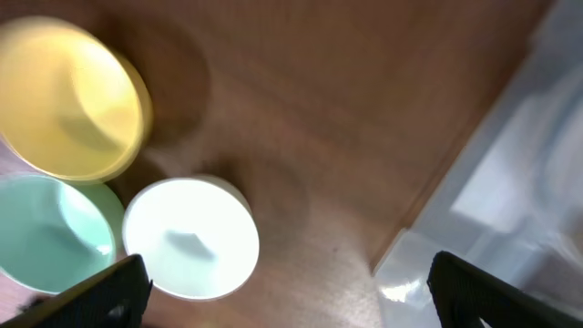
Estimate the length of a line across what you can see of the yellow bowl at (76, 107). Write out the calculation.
Physical size ≈ 11.9 cm
Opposite edges: (75, 26), (75, 180)
Size in pixels = 180 - 26 = 154 px
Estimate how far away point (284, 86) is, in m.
0.27
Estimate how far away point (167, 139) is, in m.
0.28
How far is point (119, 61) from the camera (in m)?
0.23
